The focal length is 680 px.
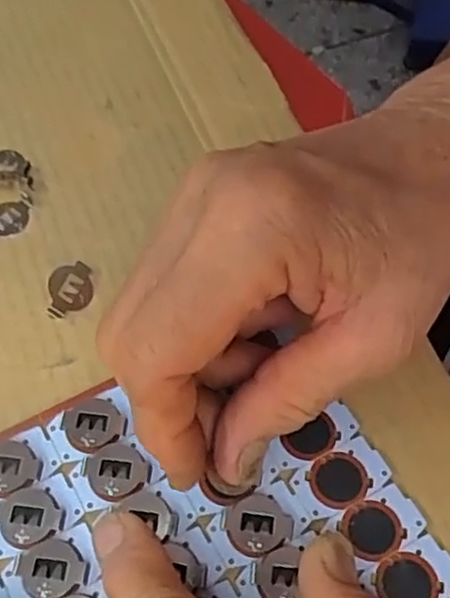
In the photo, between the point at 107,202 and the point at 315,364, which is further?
the point at 107,202

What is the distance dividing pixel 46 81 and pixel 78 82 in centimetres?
1.4

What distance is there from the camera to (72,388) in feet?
0.744

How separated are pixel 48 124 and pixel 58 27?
6.0 centimetres

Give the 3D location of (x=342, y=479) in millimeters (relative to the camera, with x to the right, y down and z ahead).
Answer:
(37, 57, 209)

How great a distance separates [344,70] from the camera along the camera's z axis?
146.4 centimetres

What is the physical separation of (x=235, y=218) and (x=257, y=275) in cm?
1.4

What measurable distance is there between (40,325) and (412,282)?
131 mm

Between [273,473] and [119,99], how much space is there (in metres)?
0.176

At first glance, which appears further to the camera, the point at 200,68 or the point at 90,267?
the point at 200,68

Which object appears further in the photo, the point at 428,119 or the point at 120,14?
the point at 120,14

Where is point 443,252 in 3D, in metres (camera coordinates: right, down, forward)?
(0.058, -0.012, 0.182)

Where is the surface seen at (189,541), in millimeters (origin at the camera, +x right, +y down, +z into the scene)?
(-11, 74, 199)

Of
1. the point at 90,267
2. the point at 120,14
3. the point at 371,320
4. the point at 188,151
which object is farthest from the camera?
the point at 120,14

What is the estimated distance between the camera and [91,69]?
1.002ft

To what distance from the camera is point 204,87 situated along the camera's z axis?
0.982 ft

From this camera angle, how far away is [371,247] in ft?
0.558

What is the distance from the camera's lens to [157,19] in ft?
1.056

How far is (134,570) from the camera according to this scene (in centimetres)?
17.2

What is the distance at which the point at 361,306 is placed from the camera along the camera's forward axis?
0.179 metres

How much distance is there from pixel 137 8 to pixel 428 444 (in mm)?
238

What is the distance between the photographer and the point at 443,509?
8.09 inches

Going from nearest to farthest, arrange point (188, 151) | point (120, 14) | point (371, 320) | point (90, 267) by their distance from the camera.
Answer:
point (371, 320), point (90, 267), point (188, 151), point (120, 14)
